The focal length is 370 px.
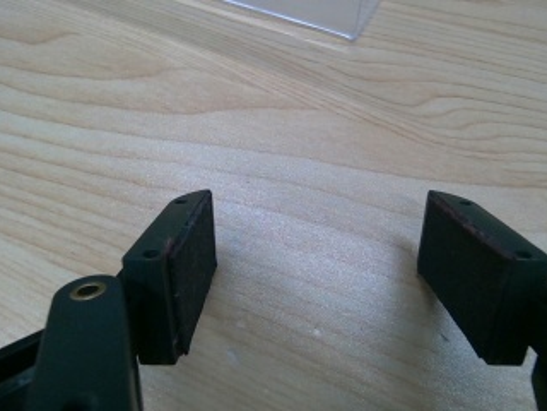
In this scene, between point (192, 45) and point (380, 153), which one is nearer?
point (380, 153)

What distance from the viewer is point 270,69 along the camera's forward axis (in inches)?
5.74

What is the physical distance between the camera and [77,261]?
0.110 metres

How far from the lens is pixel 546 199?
11.5cm

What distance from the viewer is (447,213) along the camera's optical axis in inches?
3.10

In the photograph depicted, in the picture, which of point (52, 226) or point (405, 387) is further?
point (52, 226)

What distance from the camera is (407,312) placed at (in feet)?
0.326

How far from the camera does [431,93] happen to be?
5.44 inches

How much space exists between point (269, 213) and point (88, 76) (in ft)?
0.311

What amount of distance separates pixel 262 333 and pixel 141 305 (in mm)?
43

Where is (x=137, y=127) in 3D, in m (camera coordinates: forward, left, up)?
(0.133, 0.049, 0.028)

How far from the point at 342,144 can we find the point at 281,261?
0.047m

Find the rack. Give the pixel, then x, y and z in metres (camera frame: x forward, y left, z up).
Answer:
(311, 16), at (0.155, -0.016, 0.080)

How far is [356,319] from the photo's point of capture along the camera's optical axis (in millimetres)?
99

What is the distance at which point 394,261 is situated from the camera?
0.350 feet

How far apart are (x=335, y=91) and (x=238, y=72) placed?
0.128 ft

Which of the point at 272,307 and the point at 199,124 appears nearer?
the point at 272,307

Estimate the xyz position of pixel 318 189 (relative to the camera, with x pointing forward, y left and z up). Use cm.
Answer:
(11.9, -1.5, 0.5)
